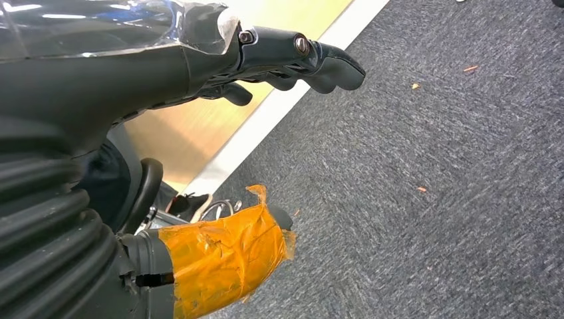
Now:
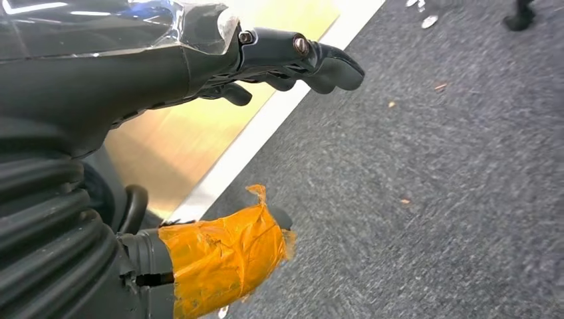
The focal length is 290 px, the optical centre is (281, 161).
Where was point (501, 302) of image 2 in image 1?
[516, 299]
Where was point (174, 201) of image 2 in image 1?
[189, 174]
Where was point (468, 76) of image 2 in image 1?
[503, 57]
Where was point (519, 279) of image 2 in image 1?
[537, 278]
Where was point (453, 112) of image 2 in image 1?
[483, 97]
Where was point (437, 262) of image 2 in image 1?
[451, 254]
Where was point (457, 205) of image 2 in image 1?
[477, 196]
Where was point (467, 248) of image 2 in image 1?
[484, 242]
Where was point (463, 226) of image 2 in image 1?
[482, 219]
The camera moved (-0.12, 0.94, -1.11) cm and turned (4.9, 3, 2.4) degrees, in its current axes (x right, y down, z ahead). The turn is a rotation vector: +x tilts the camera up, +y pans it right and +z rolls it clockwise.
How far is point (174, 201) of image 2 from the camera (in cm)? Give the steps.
Same point in image 1: (189, 174)
Lens distortion: small
Without the rotation = (189, 174) rotated by (-4.9, -3, -2.4) degrees = (172, 204)
Disparity in y = 204 - 201 = 3 px, too small to triangulate
Estimated depth: about 92.8 cm
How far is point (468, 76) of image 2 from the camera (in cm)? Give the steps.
Same point in image 1: (503, 57)
Lens distortion: small
Without the rotation = (503, 57) rotated by (-4.9, -3, -2.4) degrees = (471, 79)
Disparity in x = 471 - 468 = 3 px, too small to triangulate
Estimated depth: about 48.5 cm
